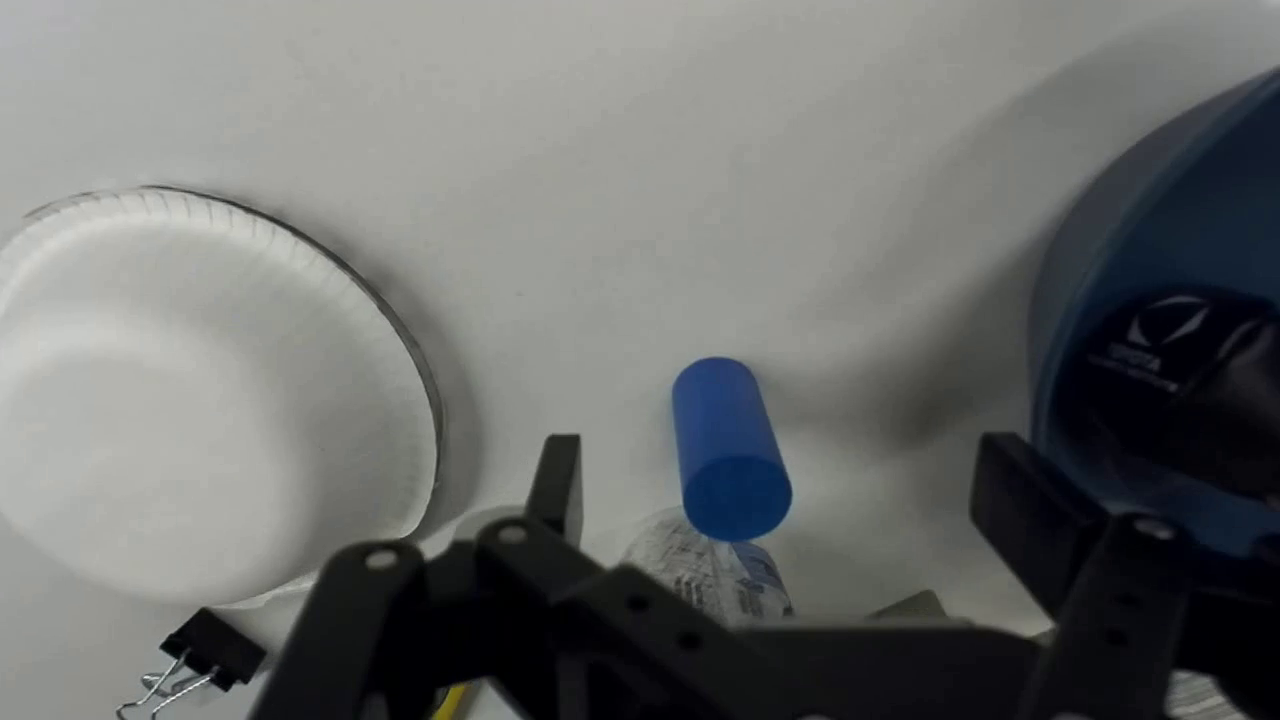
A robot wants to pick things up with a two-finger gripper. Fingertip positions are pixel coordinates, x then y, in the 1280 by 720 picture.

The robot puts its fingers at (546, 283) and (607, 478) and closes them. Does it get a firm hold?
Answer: No

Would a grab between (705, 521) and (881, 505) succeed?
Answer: No

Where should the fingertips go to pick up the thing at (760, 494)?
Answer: [[641, 453], [810, 424]]

